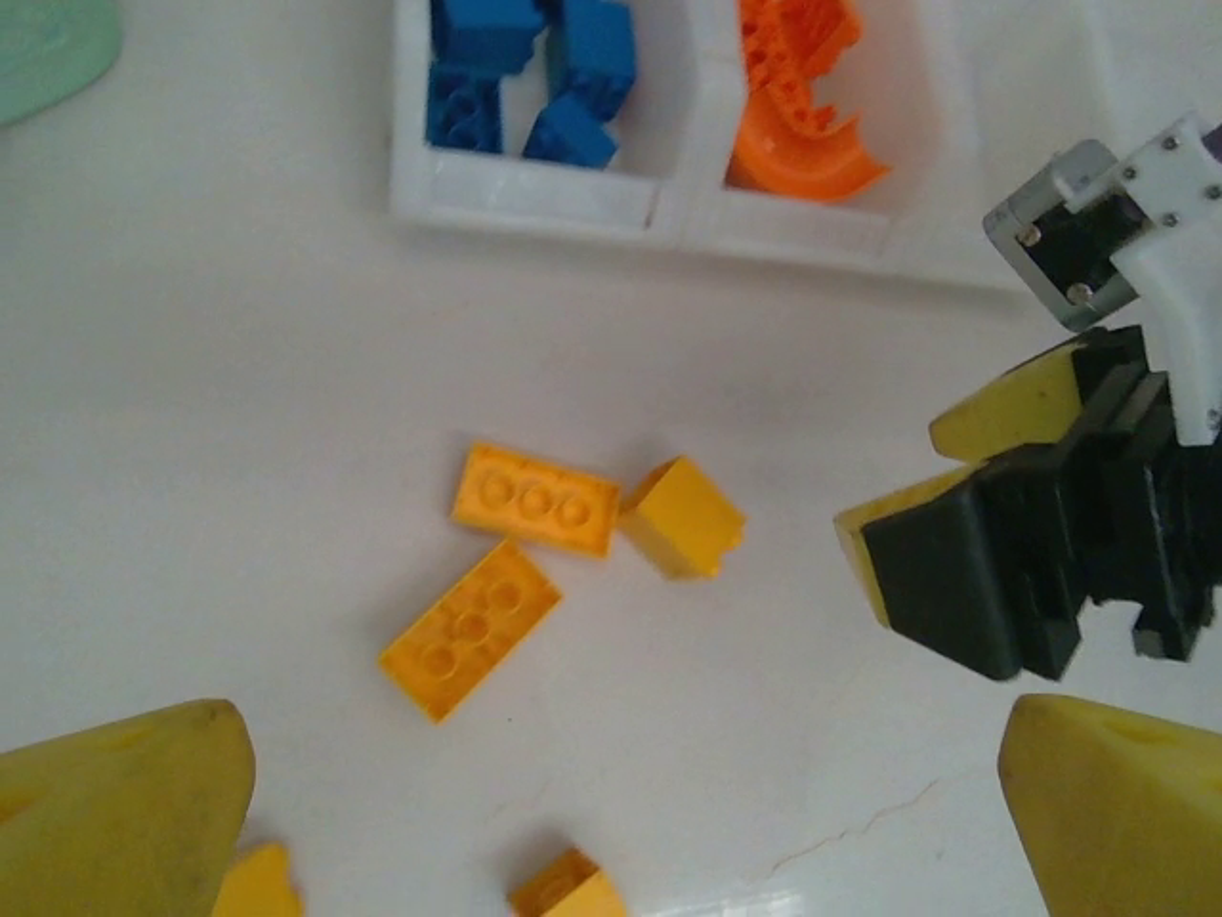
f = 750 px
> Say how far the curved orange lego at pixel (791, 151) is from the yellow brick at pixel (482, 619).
9.6 inches.
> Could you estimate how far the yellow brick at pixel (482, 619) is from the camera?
10.5 inches.
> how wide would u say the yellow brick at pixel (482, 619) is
1.2 inches.
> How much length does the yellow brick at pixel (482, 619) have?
2.4 inches.
